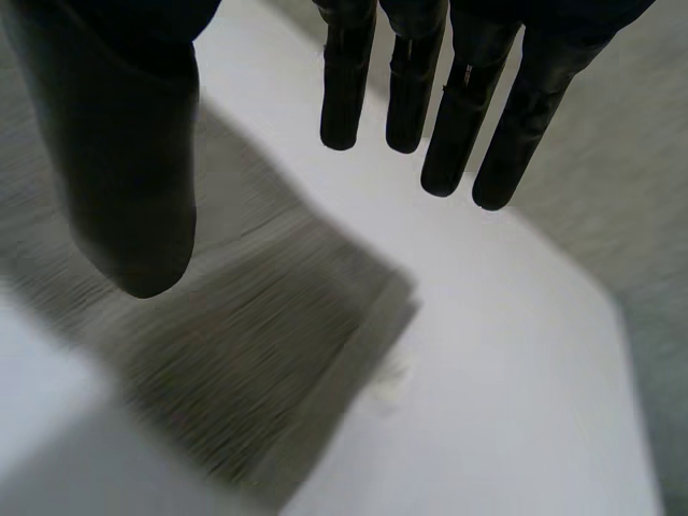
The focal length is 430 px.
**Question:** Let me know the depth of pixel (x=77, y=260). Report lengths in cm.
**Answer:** 19.9 cm, roughly.

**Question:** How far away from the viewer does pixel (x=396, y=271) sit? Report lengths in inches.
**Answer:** The camera is 13.2 in from pixel (x=396, y=271).

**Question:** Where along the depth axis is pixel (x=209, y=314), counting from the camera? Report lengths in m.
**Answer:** Pixel (x=209, y=314) sits about 0.219 m away.

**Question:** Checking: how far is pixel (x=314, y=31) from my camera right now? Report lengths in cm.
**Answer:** Roughly 63.9 cm from the viewpoint.

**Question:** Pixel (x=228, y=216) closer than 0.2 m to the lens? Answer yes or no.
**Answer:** No.

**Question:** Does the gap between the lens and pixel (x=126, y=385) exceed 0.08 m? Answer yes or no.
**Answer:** Yes.

